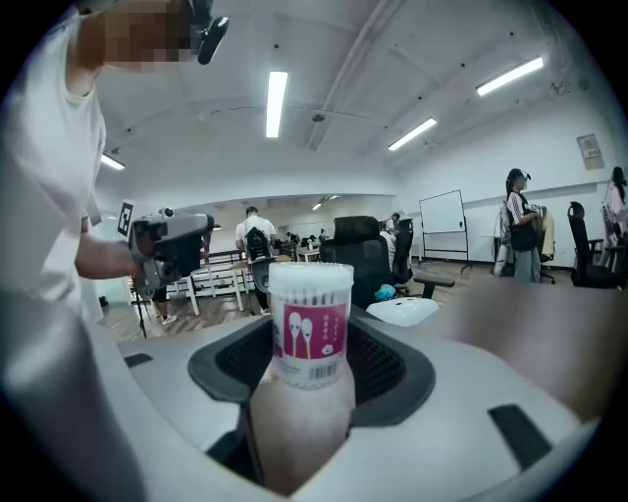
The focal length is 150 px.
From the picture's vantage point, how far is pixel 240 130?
2.694 meters

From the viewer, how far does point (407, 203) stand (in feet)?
14.005

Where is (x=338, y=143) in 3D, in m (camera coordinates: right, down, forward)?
(0.730, -2.862, 3.578)

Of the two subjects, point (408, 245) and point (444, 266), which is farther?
point (444, 266)

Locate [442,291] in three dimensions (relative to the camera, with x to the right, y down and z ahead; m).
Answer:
(2.096, 0.719, 1.876)

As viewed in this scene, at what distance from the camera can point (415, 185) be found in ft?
12.568

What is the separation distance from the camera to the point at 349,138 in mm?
3363

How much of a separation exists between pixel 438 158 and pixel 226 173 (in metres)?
5.503

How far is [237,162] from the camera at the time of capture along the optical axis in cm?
313.8

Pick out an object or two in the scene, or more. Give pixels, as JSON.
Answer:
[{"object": "cotton swab container", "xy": [310, 325]}]

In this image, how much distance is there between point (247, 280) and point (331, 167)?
3.644 metres

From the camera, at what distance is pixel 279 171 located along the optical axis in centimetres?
342.8

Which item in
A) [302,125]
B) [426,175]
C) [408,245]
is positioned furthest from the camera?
[426,175]

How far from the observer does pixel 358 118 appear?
85.44 inches

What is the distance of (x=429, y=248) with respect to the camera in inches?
144.94

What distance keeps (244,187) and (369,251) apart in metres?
3.326

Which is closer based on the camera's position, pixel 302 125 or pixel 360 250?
pixel 360 250

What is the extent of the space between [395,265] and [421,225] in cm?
325.7
